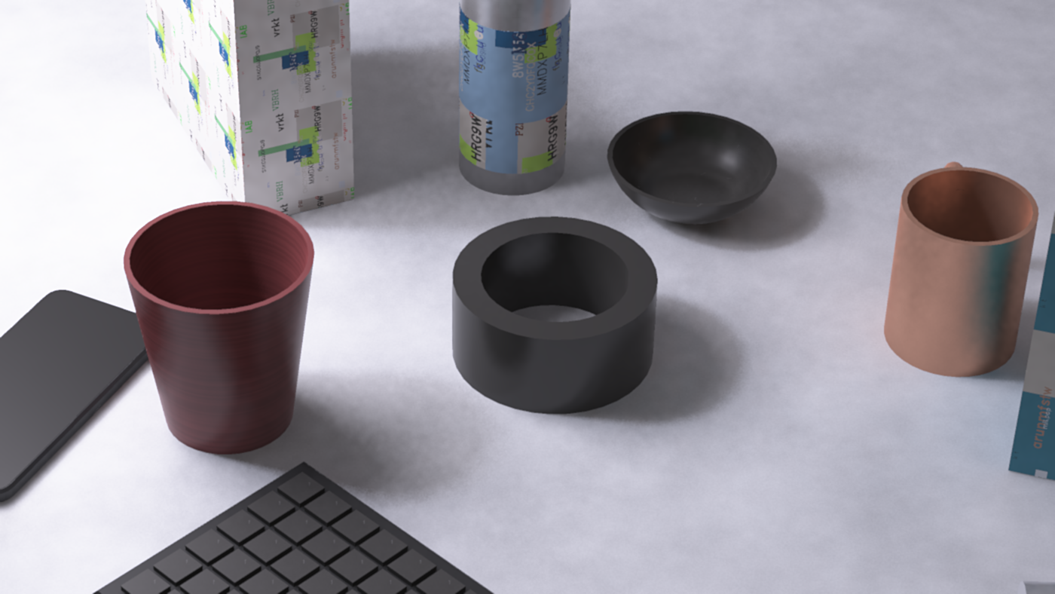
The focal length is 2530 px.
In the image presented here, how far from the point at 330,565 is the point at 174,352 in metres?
0.13

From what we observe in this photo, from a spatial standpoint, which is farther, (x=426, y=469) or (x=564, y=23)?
(x=564, y=23)

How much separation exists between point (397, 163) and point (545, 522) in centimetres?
31.4

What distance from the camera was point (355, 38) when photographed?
156.3 centimetres

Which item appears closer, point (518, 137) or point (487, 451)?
point (487, 451)

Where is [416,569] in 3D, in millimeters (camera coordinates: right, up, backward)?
(-51, -125, -1164)

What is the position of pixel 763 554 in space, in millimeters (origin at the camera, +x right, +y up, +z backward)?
(112, -122, -1201)

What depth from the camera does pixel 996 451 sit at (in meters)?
1.26

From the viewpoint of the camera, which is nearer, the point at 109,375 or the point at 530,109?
the point at 109,375

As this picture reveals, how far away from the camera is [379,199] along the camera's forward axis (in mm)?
1427

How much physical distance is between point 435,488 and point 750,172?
1.015ft

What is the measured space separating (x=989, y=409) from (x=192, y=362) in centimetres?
40.5

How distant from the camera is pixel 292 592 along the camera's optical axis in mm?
1150

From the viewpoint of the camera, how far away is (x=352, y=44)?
1558 mm

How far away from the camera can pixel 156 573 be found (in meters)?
1.16

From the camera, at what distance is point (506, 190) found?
1.43 meters

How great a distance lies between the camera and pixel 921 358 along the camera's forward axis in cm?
131.1
